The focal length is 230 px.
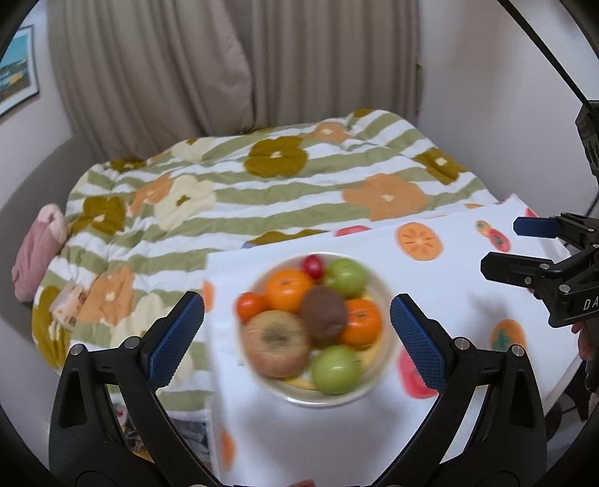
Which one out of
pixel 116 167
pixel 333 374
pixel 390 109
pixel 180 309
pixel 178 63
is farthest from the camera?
pixel 390 109

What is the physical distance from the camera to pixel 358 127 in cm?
107.2

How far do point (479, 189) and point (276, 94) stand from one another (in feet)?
3.525

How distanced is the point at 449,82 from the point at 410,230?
1111mm

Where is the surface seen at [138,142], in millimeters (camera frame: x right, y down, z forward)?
(-965, -525, 1079)

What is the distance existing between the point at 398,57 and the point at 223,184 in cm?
125.1

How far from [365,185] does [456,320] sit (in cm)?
58.2

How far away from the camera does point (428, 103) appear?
1.081m

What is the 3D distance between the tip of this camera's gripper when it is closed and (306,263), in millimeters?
165

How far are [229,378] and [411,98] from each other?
5.146ft

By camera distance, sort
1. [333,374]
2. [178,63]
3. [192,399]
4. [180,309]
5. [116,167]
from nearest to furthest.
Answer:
[180,309]
[333,374]
[192,399]
[178,63]
[116,167]

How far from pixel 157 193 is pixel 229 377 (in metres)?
0.824

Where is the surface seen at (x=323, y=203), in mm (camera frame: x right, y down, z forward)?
(80, -79, 700)

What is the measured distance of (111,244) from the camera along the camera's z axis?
0.637 m

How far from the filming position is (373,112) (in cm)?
102.1

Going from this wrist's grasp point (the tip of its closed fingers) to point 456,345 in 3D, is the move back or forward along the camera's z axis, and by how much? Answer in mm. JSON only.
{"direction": "back", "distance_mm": 70}

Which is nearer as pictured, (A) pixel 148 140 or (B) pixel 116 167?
(B) pixel 116 167

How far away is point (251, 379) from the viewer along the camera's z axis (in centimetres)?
22.5

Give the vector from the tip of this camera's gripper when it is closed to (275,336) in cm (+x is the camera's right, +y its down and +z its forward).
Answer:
(-2.1, 6.8, 7.2)

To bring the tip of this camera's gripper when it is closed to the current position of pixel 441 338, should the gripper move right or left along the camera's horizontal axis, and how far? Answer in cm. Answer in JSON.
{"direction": "right", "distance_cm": 5.4}

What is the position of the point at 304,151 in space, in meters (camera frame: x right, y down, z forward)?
(0.028, -0.298, 0.852)

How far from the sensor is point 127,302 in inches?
19.79

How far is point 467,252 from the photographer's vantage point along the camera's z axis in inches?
12.64

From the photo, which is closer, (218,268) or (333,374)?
(333,374)

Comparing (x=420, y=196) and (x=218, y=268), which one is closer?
(x=218, y=268)

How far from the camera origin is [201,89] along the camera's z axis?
36.12 inches

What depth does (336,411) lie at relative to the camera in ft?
0.632
